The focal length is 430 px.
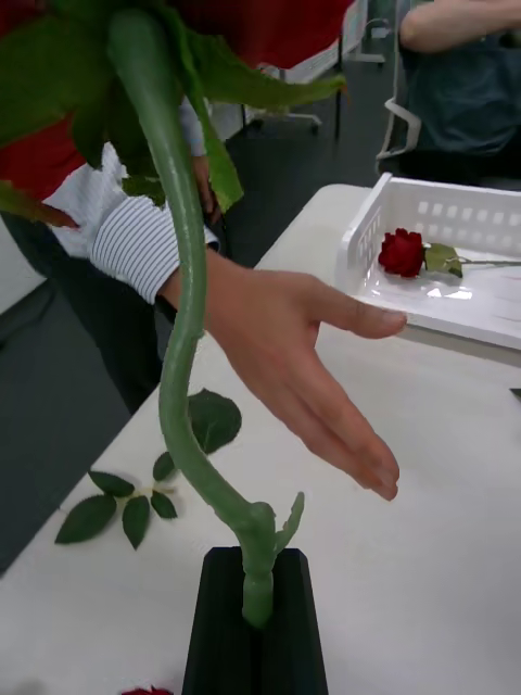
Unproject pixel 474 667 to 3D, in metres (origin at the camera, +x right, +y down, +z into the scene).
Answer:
(0.187, 0.276, 0.363)

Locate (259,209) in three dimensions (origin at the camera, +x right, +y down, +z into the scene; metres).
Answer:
(0.010, -0.825, 2.525)

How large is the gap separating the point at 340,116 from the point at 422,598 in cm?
336.0

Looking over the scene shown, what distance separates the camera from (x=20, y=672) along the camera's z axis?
391 millimetres

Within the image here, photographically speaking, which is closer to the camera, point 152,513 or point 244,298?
point 244,298

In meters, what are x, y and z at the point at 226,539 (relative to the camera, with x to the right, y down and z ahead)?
(-0.034, 0.207, 0.458)

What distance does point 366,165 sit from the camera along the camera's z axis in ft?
9.20

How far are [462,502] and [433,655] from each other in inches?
6.05

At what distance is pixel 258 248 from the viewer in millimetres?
2254

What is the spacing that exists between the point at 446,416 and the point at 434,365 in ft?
0.28

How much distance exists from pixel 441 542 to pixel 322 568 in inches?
4.95

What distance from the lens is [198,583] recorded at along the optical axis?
0.43 metres

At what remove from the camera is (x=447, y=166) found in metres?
1.46

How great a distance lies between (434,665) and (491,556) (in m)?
0.12

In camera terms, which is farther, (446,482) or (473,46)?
(473,46)

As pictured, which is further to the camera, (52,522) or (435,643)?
(52,522)

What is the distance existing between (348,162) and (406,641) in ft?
9.64

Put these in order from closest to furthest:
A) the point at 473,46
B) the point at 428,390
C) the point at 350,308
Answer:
the point at 350,308, the point at 428,390, the point at 473,46

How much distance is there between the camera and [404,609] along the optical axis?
1.306 feet

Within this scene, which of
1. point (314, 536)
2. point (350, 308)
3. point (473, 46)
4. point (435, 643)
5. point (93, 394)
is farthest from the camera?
point (93, 394)

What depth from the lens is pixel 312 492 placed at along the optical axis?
0.49 metres

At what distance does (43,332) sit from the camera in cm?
191.6

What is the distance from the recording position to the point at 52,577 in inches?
17.63
